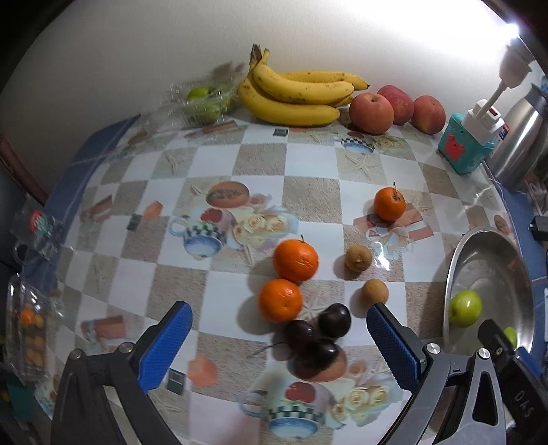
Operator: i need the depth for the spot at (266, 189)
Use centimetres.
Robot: Around 24 cm
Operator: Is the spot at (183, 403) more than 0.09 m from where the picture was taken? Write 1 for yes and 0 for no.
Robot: 1
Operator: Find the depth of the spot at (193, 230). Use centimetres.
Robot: Around 22 cm
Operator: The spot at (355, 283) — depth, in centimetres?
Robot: Around 19 cm
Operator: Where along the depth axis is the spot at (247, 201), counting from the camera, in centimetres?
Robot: Around 23 cm
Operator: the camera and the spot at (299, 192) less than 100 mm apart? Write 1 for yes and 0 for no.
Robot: 0
